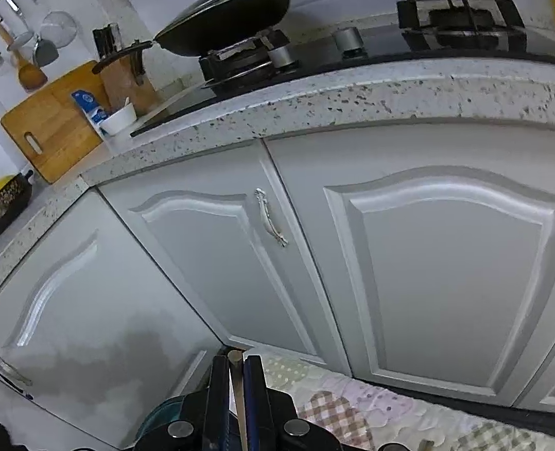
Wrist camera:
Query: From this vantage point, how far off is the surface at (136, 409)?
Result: 675 mm
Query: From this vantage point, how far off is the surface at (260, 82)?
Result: 418 mm
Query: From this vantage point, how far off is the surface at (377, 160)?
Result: 341 mm
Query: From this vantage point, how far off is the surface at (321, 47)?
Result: 527 mm
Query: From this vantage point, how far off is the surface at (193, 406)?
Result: 83 mm
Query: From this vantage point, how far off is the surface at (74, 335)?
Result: 557 mm
